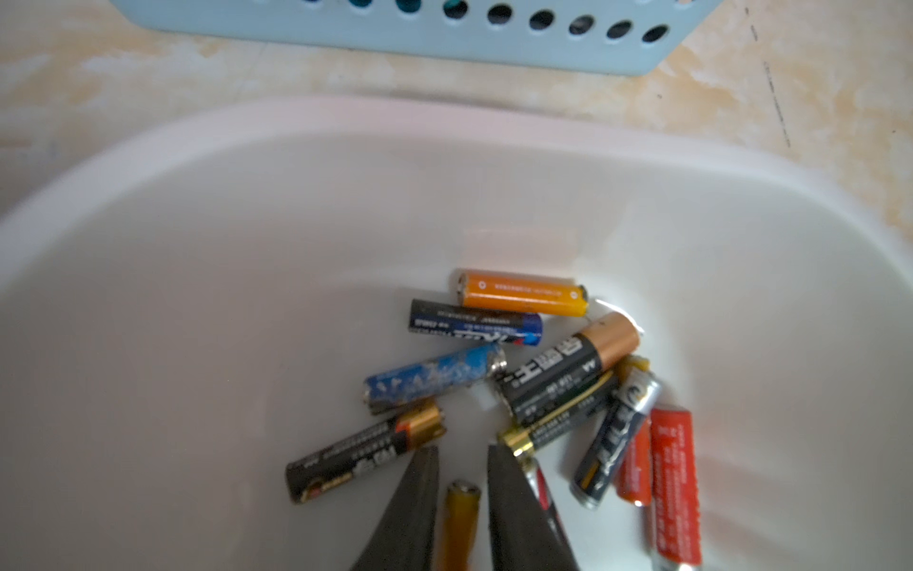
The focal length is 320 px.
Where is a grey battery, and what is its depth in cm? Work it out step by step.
Location: (492, 326)
Edges: (410, 315), (542, 331)
Span in the image = √((542 − 410)² + (331 − 315)²) = 133 px
Physical span ≈ 4.3 cm
Distance from the camera = focal length × physical span / span in the image = 320 × 4.3 / 133 = 10.3 cm
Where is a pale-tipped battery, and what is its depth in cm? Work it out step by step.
Location: (432, 377)
Edges: (364, 398), (504, 355)
Span in the image = √((504 − 364)² + (398 − 355)²) = 146 px
Physical span ≈ 4.4 cm
Distance from the camera = focal length × physical span / span in the image = 320 × 4.4 / 146 = 9.6 cm
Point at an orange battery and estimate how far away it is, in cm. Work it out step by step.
Location: (486, 290)
Edges: (458, 287), (587, 300)
Span in the image = √((587 − 458)² + (300 − 287)²) = 130 px
Physical span ≈ 4.3 cm
Distance from the camera = focal length × physical span / span in the image = 320 × 4.3 / 130 = 10.6 cm
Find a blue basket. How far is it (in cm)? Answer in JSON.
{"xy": [604, 36], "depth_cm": 11.5}
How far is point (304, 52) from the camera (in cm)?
11.5
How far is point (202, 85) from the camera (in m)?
0.107
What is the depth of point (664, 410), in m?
0.105
